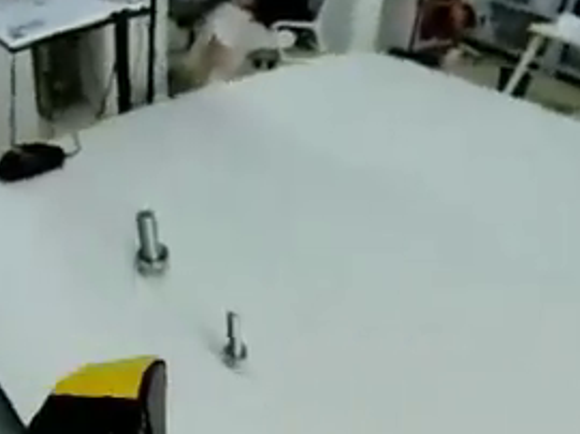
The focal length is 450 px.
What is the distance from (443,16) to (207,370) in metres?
4.617

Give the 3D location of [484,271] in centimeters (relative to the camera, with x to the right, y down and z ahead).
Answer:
(22.1, 6.7, 48.6)

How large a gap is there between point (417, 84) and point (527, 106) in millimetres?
292

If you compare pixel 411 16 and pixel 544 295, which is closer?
pixel 544 295

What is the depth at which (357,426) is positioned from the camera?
32.9 centimetres

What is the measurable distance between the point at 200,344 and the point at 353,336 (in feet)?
0.455

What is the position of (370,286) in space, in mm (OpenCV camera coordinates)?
(82, 73, 463)

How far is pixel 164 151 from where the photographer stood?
2.220 feet

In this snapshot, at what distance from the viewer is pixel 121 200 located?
1.835 feet

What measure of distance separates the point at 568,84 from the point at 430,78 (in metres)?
3.967

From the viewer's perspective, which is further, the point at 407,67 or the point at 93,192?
the point at 407,67

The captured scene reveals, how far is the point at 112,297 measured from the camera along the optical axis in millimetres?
425

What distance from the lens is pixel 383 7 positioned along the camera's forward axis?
152.67 inches

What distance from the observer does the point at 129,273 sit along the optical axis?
0.455 m

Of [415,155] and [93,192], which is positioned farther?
[415,155]

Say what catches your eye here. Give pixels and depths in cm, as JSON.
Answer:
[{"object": "stud", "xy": [149, 241], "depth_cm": 44.8}, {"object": "small bolt", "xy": [233, 336], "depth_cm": 37.7}]

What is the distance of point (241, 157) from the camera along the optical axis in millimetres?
676

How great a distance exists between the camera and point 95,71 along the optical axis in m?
2.371
